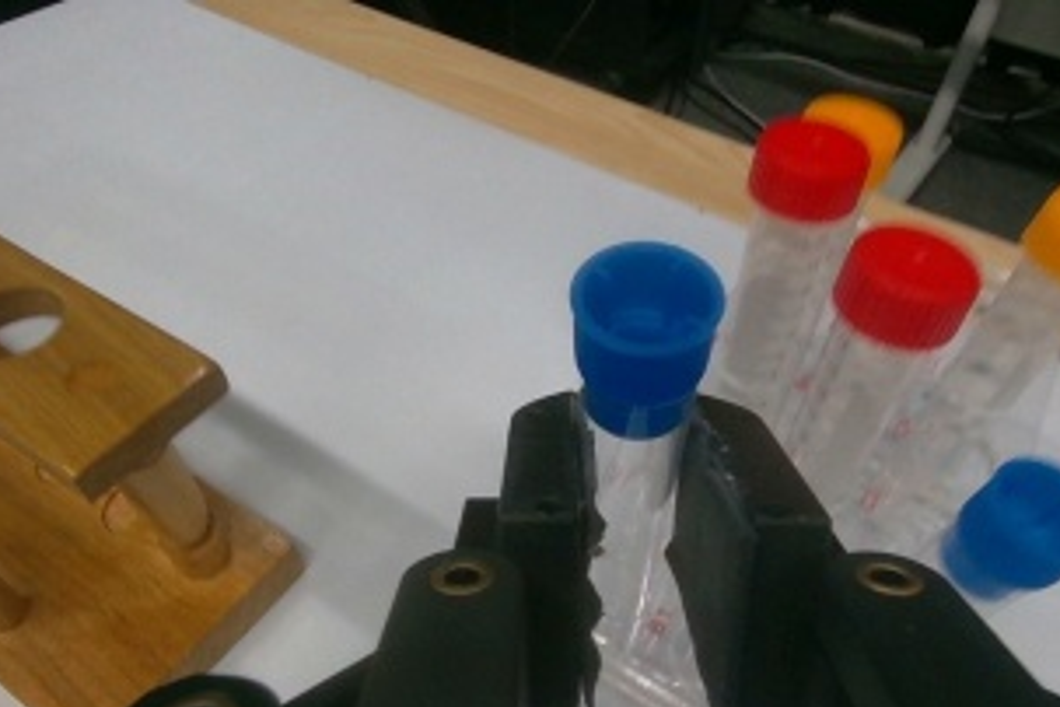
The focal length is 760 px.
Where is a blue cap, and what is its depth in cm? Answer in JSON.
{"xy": [645, 288], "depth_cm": 7.1}
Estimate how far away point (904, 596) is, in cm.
6.7
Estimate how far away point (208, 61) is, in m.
0.411
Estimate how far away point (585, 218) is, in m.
0.335
